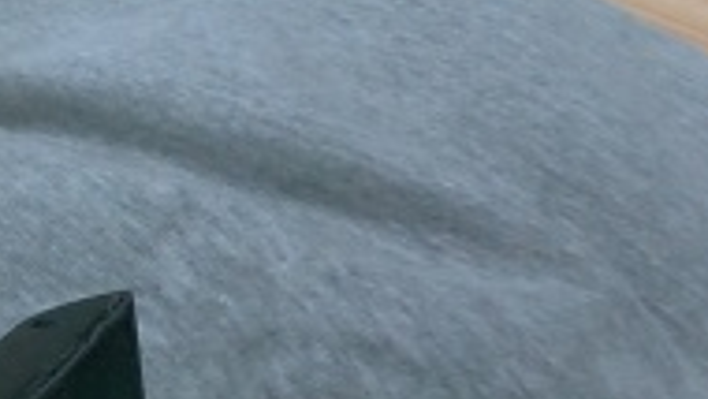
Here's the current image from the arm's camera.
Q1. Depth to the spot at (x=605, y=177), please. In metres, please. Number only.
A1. 0.134

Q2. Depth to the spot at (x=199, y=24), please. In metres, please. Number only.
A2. 0.162

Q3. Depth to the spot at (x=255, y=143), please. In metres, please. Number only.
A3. 0.138

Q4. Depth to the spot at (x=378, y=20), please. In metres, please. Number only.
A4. 0.164

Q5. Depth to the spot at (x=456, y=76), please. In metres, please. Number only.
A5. 0.150

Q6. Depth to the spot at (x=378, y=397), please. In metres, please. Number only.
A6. 0.100

